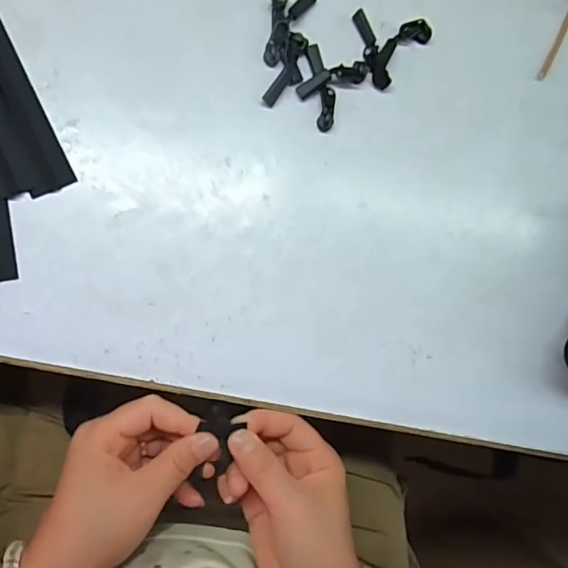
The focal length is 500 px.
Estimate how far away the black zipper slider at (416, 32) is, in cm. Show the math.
Edges: (396, 35), (432, 34)
Actual span ≈ 2.4 cm
Span in the image = √((432 − 396)² + (35 − 34)²) = 36 px
Distance from the camera = focal length × actual span / span in the image = 500 × 2.4 / 36 = 33.3 cm
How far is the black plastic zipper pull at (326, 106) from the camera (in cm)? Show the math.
Edges: (329, 86), (324, 133)
Actual span ≈ 3.1 cm
Span in the image = √((329 − 324)² + (133 − 86)²) = 47 px
Distance from the camera = focal length × actual span / span in the image = 500 × 3.1 / 47 = 33.0 cm
